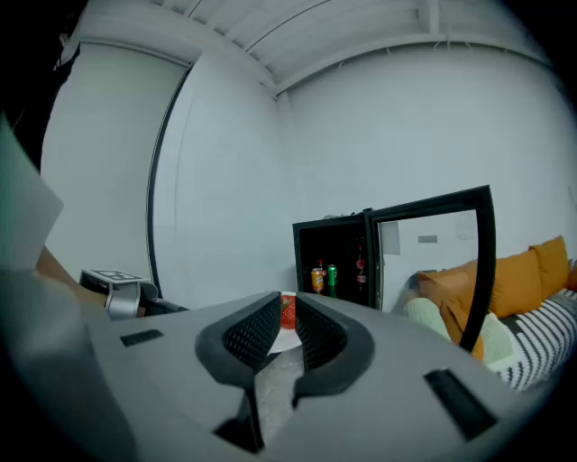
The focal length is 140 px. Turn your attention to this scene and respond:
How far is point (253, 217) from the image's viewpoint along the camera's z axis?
2.982 feet

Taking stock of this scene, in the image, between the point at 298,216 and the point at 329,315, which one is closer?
the point at 329,315

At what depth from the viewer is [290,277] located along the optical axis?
1120 mm

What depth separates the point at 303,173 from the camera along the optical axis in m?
1.157

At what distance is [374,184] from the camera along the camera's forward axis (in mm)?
843

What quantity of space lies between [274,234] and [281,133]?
1077mm

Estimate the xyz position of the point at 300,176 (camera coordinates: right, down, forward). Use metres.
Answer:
(0.104, -0.473, 1.171)

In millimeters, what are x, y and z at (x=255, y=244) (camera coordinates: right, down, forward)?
(-225, 106, 897)

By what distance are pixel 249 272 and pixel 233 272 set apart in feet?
0.373

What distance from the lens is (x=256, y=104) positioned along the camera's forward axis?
102.0 cm

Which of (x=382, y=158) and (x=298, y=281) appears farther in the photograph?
(x=382, y=158)

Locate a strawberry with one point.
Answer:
(288,310)

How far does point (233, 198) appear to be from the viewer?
809 mm

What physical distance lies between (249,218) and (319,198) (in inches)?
22.65

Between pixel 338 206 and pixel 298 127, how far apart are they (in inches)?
35.87

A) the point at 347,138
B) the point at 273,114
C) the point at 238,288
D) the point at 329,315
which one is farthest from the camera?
the point at 273,114

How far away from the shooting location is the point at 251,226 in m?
0.888

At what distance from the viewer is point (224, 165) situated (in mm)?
771
